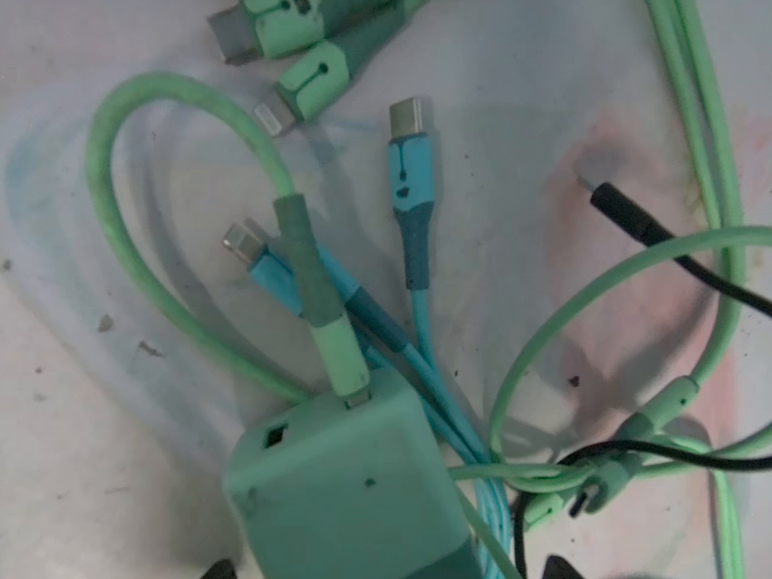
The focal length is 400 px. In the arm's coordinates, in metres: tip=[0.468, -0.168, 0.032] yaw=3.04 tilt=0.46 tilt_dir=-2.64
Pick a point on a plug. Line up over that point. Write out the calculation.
Plug: pixel (349, 511)
Spot straight below the gripper: (382, 577)
Error right in the picture ~ -0.010 m
Error up in the picture ~ 0.024 m
Picture right, in the arm's axes = (cos(yaw), sin(yaw)) = (cos(3.04), sin(3.04)) = (-0.995, 0.101)
Picture up, in the arm's axes = (-sin(yaw), cos(yaw)) = (-0.101, -0.995)
Move = error right * picture right + error up * picture up = -0.010 * (-0.995, 0.101) + 0.024 * (-0.101, -0.995) = (0.008, -0.025) m
Goal = tip + move = (0.468, -0.168) + (0.008, -0.025) = (0.476, -0.193) m
Distance to move = sqrt(0.008**2 + (-0.025)**2) = 0.026 m
Lined up before moving (within 0.02 m)? 0.026 >= 0.02, so no
